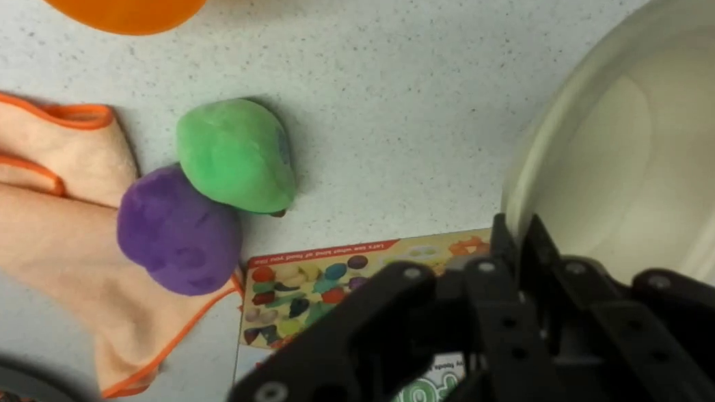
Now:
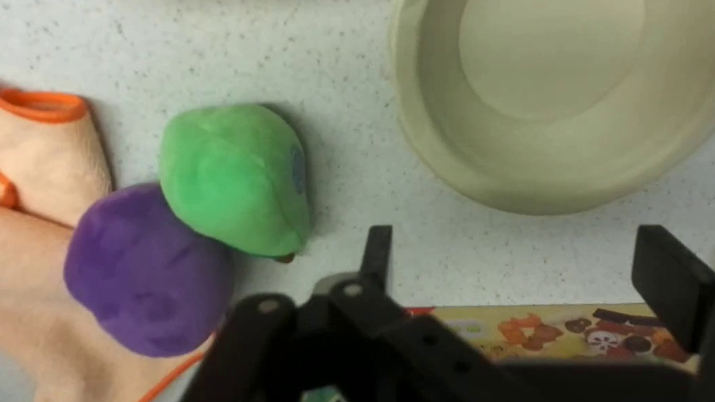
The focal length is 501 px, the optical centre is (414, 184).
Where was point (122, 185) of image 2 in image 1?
[145, 169]
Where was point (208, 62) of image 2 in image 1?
[203, 70]
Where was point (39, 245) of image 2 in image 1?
[88, 222]
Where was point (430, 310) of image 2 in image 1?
[396, 241]
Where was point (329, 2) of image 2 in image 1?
[290, 17]
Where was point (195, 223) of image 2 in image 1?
[211, 194]
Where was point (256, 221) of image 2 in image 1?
[257, 188]
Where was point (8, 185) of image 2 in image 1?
[56, 179]
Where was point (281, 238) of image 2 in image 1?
[276, 199]
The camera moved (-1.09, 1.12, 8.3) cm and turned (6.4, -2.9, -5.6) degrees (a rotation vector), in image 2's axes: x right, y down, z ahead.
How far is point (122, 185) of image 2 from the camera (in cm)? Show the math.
Same point in image 1: (145, 169)
Lens distortion: small
Without the rotation = (145, 169) rotated by (-6.4, 2.9, 5.6) degrees = (177, 200)
Disparity in x = 177 − 122 = 55 px
Pixels from centre = 177 − 414 = -237 px
Depth = (focal length × move right − pixels from centre × move ahead) / disparity = (501 × (-1.09) − (-237) × 8.3) / 55 = (-546.09 − (-1967.1)) / 55 = 1421.01 / 55 = 25.8 cm
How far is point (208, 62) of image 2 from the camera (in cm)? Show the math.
Same point in image 1: (203, 70)
Lens distortion: small
Without the rotation = (203, 70) rotated by (-6.4, 2.9, 5.6) degrees = (245, 111)
Disparity in y = 111 − 62 = 49 px
Pixels from centre = 111 − 184 = -73 px
Depth = (focal length × move down − pixels from centre × move ahead) / disparity = (501 × 1.12 − (-73) × 8.3) / 49 = (561.12 − (-605.9)) / 49 = 1167.02 / 49 = 23.8 cm
